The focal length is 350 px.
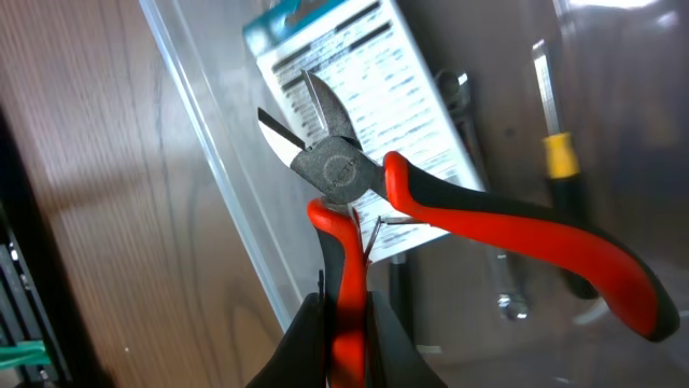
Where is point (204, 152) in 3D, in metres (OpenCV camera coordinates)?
(-0.098, -0.029, 0.250)

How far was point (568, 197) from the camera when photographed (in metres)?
0.201

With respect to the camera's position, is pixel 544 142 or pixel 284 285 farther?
pixel 284 285

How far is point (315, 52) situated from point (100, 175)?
205 millimetres

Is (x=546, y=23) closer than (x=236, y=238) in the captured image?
Yes

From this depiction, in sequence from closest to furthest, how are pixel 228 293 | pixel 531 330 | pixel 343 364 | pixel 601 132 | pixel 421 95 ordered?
pixel 343 364
pixel 421 95
pixel 601 132
pixel 531 330
pixel 228 293

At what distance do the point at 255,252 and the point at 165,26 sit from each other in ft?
0.553

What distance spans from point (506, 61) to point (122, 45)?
0.253 m

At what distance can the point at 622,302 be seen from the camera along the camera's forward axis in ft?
0.280

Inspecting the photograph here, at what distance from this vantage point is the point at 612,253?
0.258ft

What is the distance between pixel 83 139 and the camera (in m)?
0.265

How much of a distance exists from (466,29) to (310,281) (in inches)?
7.70

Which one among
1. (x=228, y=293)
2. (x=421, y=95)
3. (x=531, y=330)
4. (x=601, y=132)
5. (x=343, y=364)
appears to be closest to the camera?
(x=343, y=364)

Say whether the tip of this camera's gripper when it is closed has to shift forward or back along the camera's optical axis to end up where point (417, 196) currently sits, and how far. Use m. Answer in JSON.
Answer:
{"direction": "back", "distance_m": 0.017}

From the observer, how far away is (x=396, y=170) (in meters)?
0.076

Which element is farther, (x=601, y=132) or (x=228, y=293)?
(x=228, y=293)

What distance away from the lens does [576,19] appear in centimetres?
19.1

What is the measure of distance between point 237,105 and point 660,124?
25.6cm

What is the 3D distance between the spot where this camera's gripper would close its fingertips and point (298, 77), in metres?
0.132

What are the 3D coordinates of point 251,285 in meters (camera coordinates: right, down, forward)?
(-0.069, 0.071, 0.270)

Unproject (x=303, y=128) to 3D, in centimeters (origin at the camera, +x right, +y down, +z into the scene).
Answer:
(-2.1, -3.4, 18.9)

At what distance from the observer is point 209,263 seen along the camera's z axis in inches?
10.69

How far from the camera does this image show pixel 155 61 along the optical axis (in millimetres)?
240

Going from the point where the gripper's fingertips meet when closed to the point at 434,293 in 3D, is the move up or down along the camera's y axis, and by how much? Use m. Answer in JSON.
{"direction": "down", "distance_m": 0.036}

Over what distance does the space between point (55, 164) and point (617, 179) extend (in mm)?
398

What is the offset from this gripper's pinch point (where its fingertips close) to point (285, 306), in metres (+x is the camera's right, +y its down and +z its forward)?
(-0.043, 0.053, 0.174)

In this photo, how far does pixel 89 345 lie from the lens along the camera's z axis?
1.037 feet
